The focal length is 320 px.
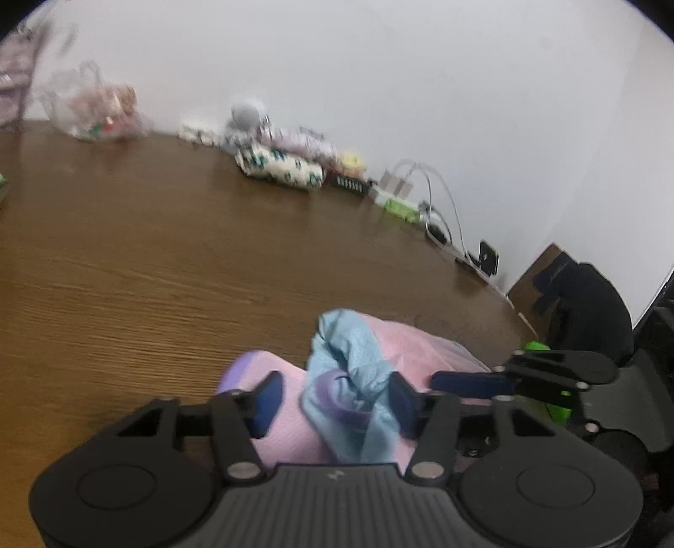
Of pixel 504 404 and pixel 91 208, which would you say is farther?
pixel 91 208

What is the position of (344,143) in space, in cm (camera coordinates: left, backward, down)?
(-2.1, -73.3, -41.3)

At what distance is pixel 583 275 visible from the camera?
77.1 cm

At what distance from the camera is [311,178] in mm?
543

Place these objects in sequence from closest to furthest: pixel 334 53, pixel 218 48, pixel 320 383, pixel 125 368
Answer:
1. pixel 125 368
2. pixel 320 383
3. pixel 218 48
4. pixel 334 53

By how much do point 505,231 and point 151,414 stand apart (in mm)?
1262

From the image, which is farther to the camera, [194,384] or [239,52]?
[239,52]

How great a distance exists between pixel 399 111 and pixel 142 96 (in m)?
0.648

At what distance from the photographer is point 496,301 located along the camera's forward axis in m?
0.573

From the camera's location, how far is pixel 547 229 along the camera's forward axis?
1128mm

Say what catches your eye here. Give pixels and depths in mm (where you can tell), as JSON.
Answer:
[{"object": "wooden table", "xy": [148, 261], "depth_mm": 231}, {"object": "patterned cloth roll", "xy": [278, 167], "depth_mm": 502}, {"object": "clear bag", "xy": [97, 114]}]

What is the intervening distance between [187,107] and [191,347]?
0.653 metres

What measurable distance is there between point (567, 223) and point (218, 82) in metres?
1.379

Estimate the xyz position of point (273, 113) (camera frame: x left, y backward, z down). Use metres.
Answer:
(0.150, -0.634, -0.453)

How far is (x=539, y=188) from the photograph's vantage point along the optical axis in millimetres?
976

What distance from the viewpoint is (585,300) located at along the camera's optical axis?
0.722 m

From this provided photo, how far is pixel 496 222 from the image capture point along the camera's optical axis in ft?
3.380

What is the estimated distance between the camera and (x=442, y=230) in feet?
2.531
